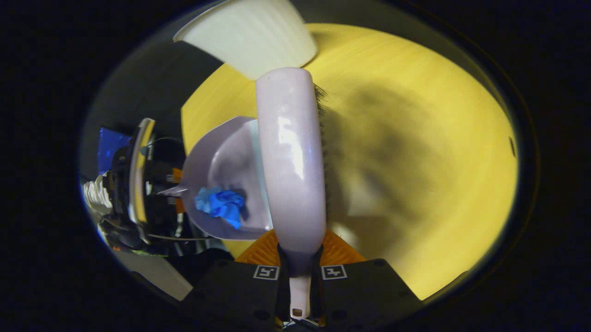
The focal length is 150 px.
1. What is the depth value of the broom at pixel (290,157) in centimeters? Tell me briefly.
I'd say 8.7 centimetres.
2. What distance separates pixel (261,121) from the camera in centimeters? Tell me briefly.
8.9 centimetres, roughly.
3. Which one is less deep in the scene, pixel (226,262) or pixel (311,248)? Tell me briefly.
Should be pixel (226,262).
